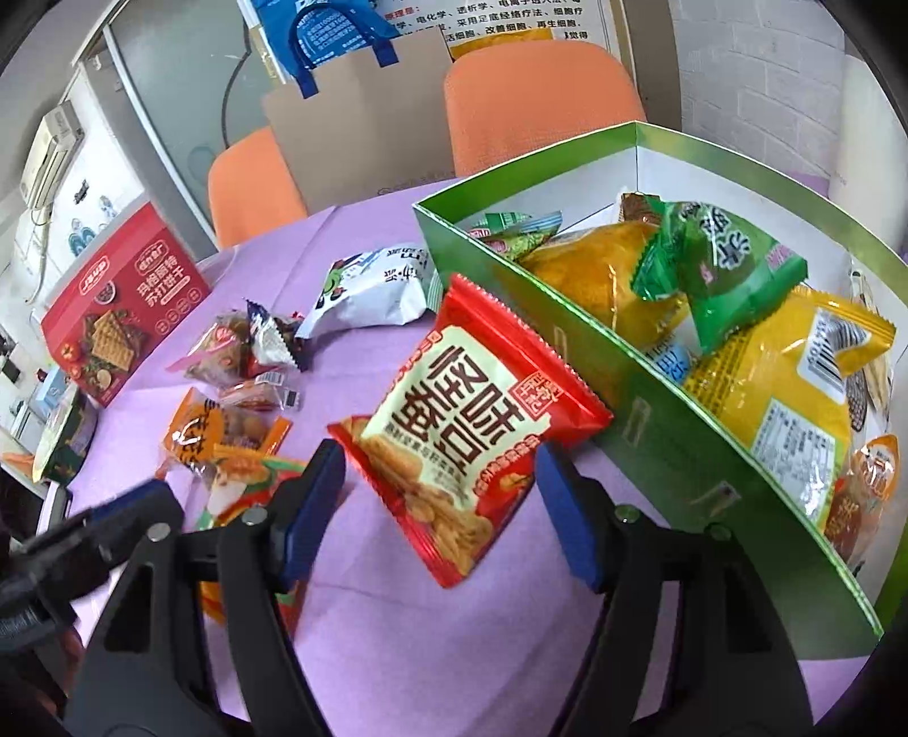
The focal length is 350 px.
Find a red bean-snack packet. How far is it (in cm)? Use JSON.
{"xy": [471, 426], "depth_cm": 12.3}
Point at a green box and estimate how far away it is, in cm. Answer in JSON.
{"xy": [653, 409], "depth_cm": 8.1}
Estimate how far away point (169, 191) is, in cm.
101.8
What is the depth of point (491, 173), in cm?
18.2
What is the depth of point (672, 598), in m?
0.084
